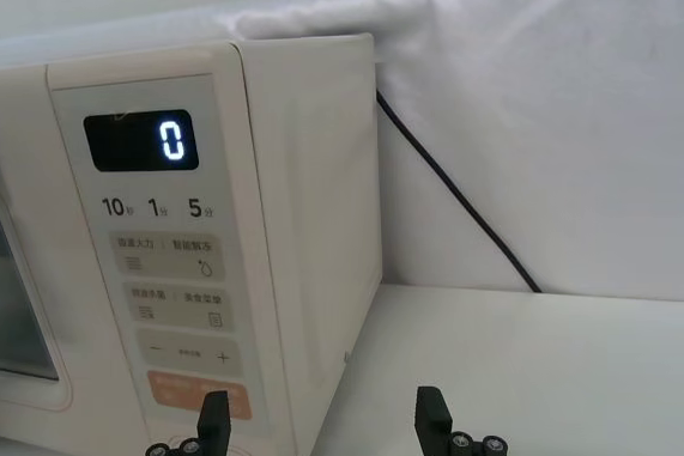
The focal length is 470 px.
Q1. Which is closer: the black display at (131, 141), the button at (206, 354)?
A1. the black display

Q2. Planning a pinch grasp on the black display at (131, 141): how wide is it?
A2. 23 millimetres

